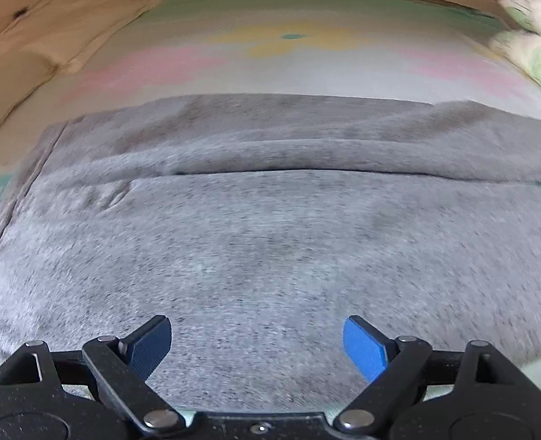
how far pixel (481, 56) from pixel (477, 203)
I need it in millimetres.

about 594 millimeters

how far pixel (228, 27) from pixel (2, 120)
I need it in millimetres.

about 515 millimeters

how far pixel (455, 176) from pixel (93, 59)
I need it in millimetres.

about 712 millimeters

